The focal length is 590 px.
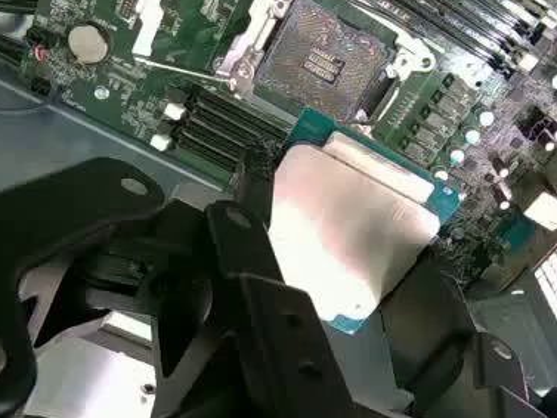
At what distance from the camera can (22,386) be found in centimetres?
6.1

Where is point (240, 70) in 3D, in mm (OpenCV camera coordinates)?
(-20, -73, 318)

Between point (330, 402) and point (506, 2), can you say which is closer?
point (330, 402)

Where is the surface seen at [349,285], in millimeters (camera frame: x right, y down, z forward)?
(19, 20, 154)

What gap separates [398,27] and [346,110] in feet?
0.165

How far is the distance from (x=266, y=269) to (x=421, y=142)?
0.260 metres

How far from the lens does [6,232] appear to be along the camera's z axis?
80 millimetres

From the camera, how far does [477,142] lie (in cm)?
33.8

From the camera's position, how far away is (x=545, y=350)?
0.960 feet

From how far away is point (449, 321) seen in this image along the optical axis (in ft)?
0.415

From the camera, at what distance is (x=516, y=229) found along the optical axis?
359 mm

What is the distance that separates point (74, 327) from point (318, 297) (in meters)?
0.073

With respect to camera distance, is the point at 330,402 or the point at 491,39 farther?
the point at 491,39

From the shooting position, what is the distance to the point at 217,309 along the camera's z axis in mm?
91

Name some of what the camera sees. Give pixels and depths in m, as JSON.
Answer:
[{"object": "cpu cover", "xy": [155, 0], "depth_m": 0.307}]

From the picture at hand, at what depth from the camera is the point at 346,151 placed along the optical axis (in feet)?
0.452

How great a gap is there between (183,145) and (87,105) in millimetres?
58
